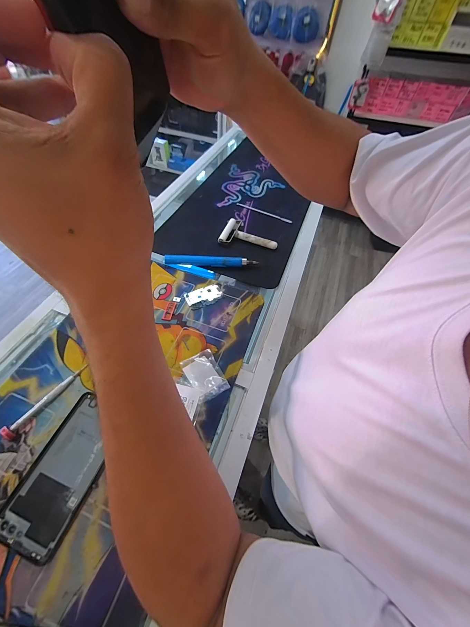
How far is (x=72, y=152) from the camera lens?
9.7 centimetres

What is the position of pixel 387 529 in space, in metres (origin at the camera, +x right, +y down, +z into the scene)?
(0.091, 0.129, 0.155)

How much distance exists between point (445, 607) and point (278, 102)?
0.369 m

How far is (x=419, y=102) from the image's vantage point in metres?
1.726

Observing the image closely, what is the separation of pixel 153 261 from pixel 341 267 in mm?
1796

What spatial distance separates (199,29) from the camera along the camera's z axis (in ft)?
0.485

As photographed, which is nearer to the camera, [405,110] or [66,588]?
[66,588]

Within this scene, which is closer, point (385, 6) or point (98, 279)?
point (98, 279)

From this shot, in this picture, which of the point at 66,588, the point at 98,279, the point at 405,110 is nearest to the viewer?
the point at 98,279

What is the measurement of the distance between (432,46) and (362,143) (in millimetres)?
2053

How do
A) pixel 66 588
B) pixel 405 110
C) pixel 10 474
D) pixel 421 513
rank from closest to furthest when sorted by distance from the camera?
pixel 421 513
pixel 66 588
pixel 10 474
pixel 405 110

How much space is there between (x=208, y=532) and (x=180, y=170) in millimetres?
1995

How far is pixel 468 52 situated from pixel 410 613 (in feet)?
7.867

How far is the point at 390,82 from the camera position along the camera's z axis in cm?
166.8

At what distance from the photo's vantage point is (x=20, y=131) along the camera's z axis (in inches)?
3.46

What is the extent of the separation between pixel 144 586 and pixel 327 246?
86.42 inches

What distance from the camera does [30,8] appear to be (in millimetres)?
93

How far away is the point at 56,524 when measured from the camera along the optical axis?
0.836 ft

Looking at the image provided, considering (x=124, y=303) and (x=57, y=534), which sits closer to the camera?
(x=124, y=303)

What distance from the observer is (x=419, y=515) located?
0.146 metres

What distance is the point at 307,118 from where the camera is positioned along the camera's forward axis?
10.65 inches

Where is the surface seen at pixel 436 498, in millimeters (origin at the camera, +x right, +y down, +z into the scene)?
(109, 101, 142)

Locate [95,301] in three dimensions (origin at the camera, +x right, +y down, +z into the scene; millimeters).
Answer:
(-73, -6, 125)
